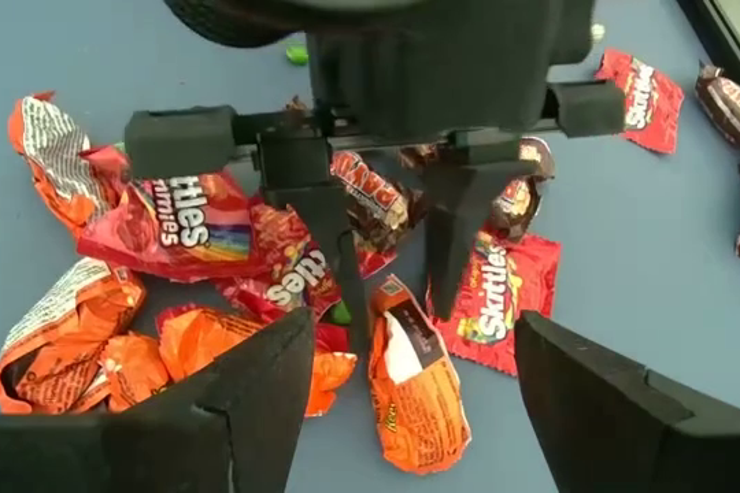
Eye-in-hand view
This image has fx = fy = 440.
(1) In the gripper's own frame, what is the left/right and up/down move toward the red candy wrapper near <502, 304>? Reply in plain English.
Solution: To center the red candy wrapper near <502, 304> on the tool axis, the gripper moves 5.4 cm right and 5.2 cm down.
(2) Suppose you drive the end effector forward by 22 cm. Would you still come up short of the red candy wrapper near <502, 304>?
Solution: No
